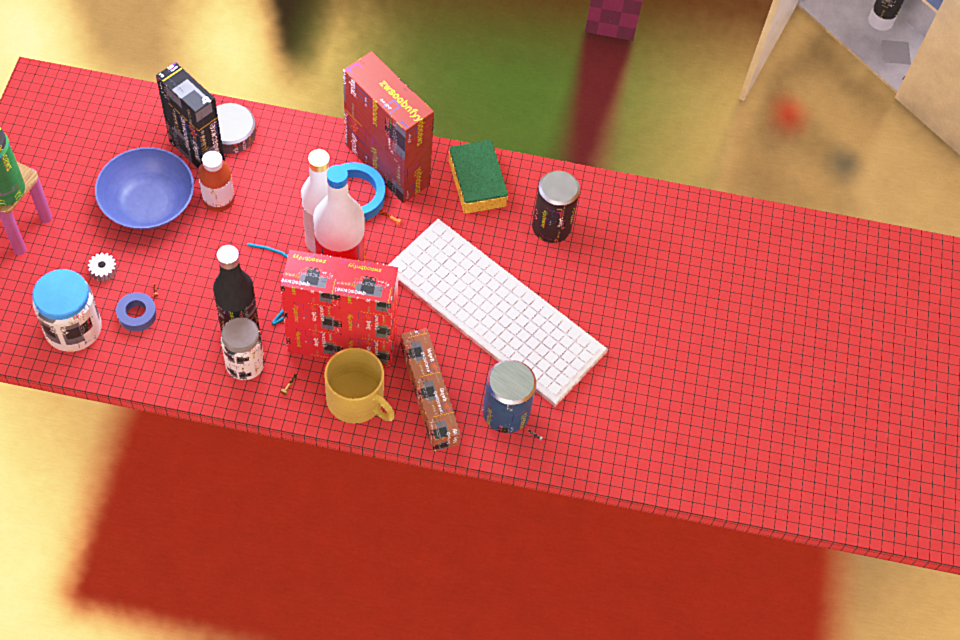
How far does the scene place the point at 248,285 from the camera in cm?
217.7

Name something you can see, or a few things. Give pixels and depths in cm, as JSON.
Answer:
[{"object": "can", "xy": [555, 206], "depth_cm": 232.6}, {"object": "bowl", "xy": [144, 188], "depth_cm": 242.3}]

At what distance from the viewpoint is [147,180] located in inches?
95.67

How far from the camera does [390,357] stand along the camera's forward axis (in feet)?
7.46

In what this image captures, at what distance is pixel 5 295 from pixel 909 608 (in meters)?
1.77

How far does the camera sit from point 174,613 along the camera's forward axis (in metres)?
2.75

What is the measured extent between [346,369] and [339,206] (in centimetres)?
27.1

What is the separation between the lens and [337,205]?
84.58 inches

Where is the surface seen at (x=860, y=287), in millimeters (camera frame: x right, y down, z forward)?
(627, -54, 2422)

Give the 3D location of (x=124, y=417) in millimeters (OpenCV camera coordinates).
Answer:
(-709, 195, 2935)

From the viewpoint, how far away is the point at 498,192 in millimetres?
2424

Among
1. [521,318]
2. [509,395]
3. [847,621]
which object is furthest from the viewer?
[847,621]

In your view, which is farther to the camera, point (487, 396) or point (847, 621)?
point (847, 621)

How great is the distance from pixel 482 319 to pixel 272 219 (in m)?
0.39

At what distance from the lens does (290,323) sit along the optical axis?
221.4 centimetres

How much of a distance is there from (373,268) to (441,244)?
0.27 metres

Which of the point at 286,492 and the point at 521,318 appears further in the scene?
the point at 286,492

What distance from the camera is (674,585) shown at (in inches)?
111.72
